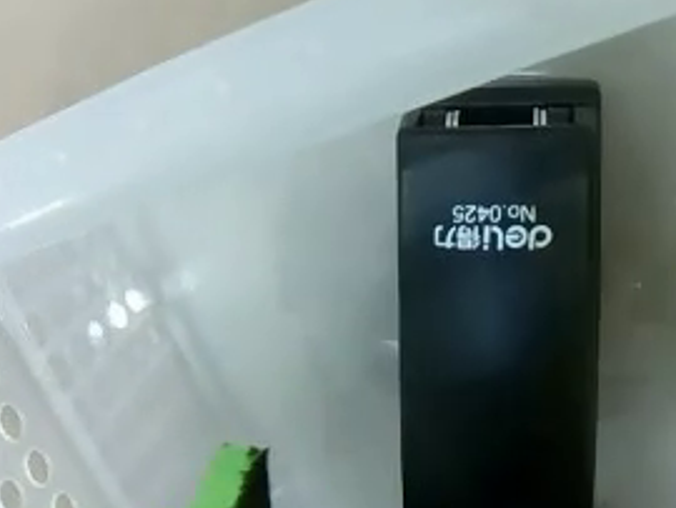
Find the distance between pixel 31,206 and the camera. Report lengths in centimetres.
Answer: ~10.0 cm.
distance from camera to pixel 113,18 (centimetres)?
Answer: ~16.8 cm.
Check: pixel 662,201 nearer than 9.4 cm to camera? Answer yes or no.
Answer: No.
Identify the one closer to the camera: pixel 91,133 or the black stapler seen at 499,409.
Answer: Pixel 91,133.
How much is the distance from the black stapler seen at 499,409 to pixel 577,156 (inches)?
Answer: ~1.4 in.
